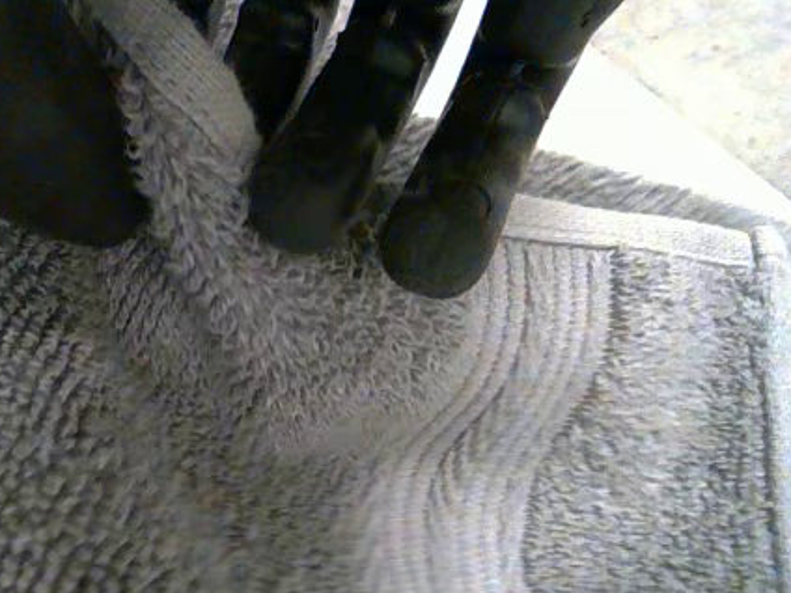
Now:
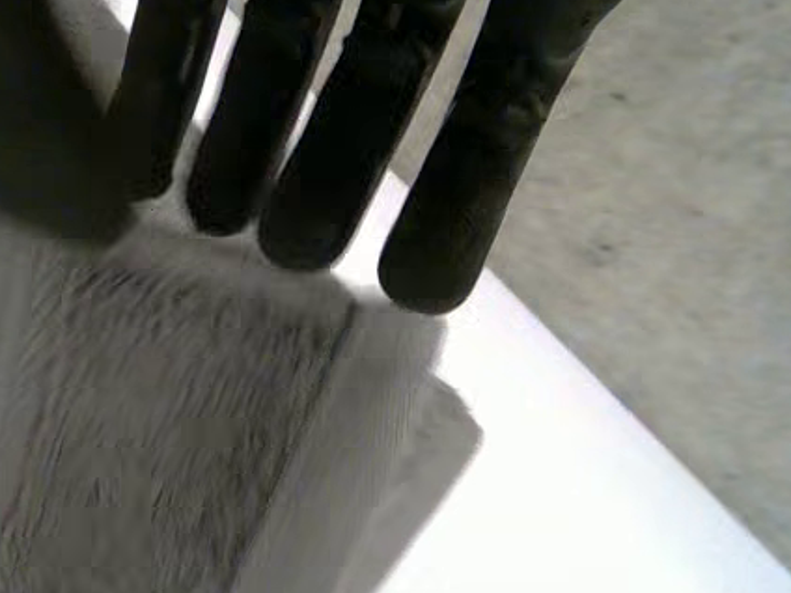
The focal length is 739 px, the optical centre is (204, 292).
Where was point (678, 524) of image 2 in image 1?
out of view
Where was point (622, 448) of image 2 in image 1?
out of view
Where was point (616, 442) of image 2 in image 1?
out of view
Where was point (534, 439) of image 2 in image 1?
out of view
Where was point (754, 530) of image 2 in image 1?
out of view
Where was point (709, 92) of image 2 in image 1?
out of view
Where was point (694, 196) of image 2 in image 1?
out of view
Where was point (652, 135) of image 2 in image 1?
out of view
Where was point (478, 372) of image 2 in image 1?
out of view
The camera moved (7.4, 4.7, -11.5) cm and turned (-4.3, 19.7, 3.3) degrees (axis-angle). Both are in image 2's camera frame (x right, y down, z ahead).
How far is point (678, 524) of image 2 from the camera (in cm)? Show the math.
In image 1: out of view, so can't triangulate
Depth by eye ≈ 49.6 cm
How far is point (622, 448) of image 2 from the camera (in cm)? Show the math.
In image 1: out of view, so can't triangulate
Depth by eye ≈ 53.5 cm
